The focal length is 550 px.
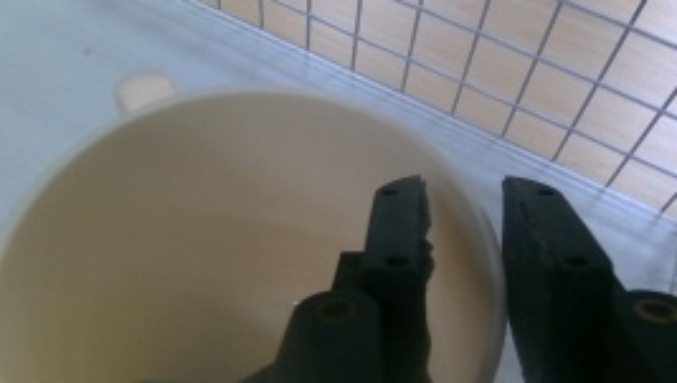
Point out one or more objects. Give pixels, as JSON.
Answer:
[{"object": "cup", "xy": [171, 216]}]

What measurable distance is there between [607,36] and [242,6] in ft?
0.707

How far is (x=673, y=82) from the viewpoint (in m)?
0.296

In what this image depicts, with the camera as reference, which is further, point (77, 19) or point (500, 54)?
point (500, 54)

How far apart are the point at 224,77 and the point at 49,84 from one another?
0.069 m

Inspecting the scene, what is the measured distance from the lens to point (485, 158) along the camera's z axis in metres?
0.231

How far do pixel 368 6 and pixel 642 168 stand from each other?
172 mm

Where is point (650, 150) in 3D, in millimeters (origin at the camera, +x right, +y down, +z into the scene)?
(158, -21, 261)

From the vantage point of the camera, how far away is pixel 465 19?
1.036ft

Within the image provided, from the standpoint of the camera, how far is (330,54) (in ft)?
0.919

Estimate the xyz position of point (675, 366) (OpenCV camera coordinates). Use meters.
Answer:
(0.036, 0.019, 0.055)

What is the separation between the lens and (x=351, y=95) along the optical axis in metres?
0.251

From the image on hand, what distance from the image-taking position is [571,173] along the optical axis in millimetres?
229

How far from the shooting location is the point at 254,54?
0.264 m

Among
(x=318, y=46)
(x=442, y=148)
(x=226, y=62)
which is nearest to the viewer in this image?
(x=442, y=148)

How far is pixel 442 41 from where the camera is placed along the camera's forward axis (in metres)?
0.300

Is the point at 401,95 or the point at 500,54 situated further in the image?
the point at 500,54

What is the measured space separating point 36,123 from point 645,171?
265mm
